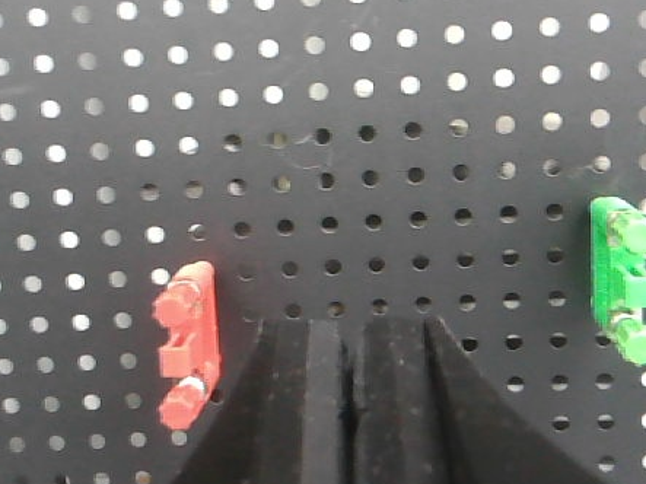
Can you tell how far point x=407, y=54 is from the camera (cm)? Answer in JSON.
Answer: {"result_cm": 24.8}
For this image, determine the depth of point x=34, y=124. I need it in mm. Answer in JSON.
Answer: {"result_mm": 265}
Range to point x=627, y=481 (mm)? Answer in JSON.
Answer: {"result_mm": 277}
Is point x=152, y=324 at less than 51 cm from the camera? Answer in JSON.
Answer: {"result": true}
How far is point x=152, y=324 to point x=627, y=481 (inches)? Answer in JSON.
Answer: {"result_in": 7.4}
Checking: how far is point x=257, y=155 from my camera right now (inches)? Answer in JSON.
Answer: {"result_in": 10.3}
